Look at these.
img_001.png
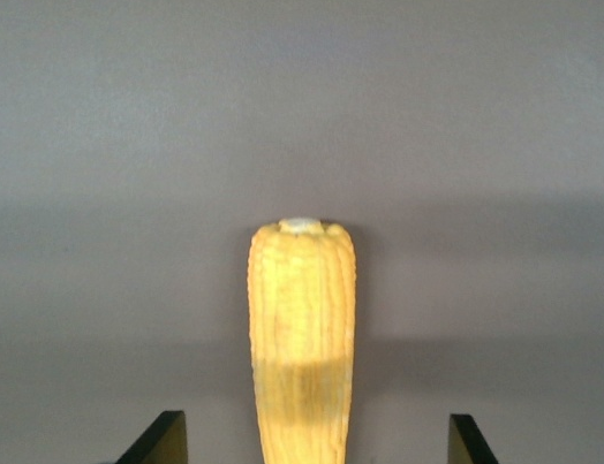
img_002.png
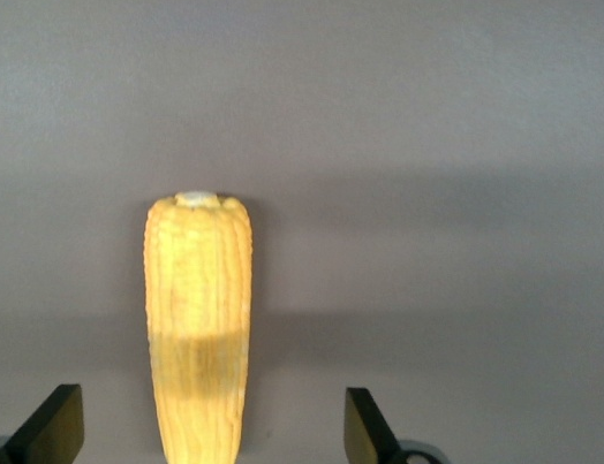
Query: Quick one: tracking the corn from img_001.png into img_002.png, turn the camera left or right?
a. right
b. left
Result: b.
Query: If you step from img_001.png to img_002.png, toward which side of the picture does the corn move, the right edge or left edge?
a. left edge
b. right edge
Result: a.
